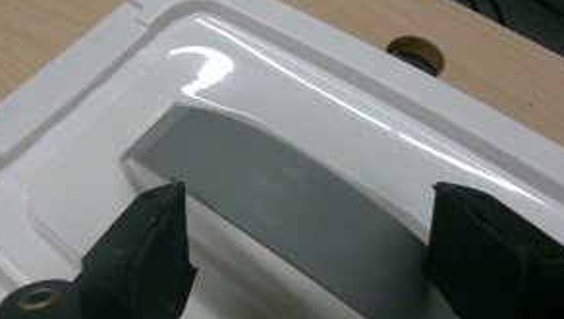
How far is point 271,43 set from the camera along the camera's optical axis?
19.6 centimetres

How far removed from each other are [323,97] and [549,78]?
0.881ft

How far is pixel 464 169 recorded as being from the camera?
0.571 feet

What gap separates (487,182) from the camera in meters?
0.172

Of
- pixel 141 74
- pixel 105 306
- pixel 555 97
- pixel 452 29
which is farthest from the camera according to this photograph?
pixel 452 29

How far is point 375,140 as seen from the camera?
6.99 inches

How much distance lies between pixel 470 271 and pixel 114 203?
0.120m

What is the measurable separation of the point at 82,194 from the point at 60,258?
0.087ft

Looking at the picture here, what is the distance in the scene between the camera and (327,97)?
18.5 centimetres

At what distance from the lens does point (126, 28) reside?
0.189 meters

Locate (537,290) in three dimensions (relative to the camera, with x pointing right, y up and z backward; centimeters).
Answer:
(4.2, -2.1, -6.8)

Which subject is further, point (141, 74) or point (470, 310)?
point (141, 74)

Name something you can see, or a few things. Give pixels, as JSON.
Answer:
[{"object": "grey handle", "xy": [252, 163]}]

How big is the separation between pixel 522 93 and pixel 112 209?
330 millimetres

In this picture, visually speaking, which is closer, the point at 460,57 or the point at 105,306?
the point at 105,306

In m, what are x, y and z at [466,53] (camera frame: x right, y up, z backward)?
(0.157, 0.090, -0.366)

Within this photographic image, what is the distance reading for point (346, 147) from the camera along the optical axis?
17.5cm

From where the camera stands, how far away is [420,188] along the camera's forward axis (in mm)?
169
